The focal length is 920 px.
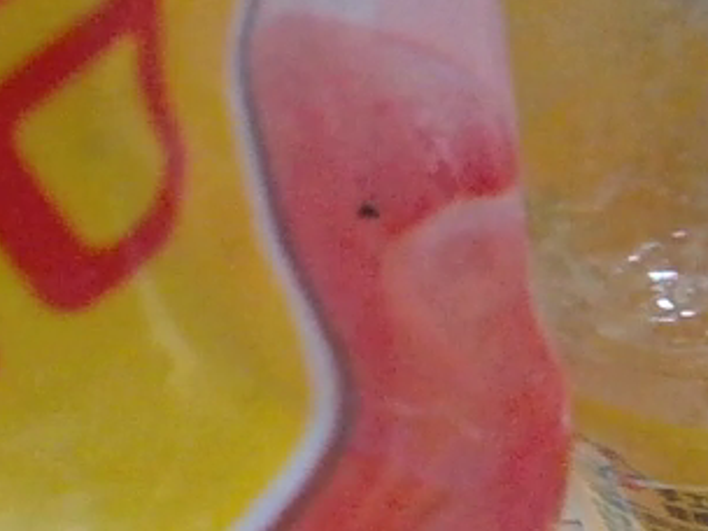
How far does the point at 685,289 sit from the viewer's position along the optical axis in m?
0.070

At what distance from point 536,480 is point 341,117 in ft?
0.081

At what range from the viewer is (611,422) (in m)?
0.079

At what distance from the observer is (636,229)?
6.9 cm

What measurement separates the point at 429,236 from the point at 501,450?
0.040 feet

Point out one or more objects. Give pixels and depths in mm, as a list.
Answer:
- pink bottle (399, 327): 43 mm

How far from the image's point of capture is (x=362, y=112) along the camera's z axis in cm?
4.2

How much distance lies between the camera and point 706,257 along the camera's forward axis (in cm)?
6.9

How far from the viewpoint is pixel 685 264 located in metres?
0.069

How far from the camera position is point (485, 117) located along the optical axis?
0.049 metres

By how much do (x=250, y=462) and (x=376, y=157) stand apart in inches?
0.61

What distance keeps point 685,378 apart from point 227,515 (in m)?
0.049

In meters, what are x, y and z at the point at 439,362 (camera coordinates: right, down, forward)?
(0.004, 0.005, 0.046)

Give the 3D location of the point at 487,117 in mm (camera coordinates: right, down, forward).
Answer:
(7, -7, 50)

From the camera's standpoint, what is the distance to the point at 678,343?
72 mm
